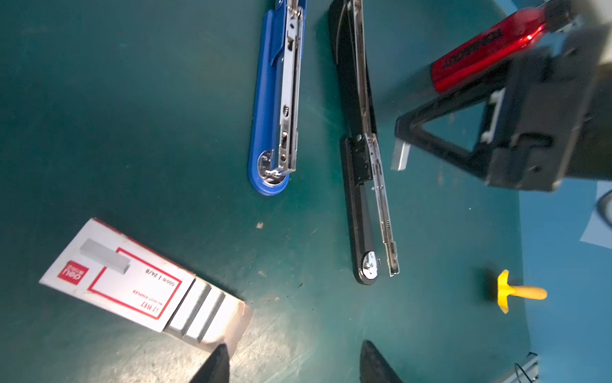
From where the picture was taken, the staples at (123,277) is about 13.2cm away.
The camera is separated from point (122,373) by 13.4cm.
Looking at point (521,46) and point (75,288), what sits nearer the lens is point (75,288).
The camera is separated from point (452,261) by 36.7cm.
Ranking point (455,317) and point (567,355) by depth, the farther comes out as point (567,355).
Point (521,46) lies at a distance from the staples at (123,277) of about 43.7cm.
